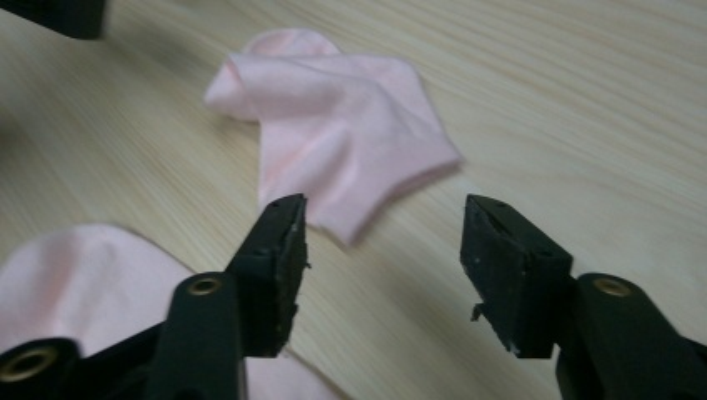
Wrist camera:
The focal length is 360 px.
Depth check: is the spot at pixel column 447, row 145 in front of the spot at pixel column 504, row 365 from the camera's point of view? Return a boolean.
False
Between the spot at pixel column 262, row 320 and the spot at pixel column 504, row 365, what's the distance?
9.8 cm
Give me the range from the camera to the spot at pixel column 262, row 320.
7.3 cm
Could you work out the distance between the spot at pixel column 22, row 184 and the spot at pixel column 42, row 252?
5.1 cm
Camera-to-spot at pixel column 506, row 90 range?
16.7 cm
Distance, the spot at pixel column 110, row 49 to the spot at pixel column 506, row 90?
24.3 cm
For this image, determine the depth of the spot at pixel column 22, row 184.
20.7 cm
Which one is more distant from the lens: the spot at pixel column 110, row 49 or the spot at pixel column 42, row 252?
The spot at pixel column 110, row 49
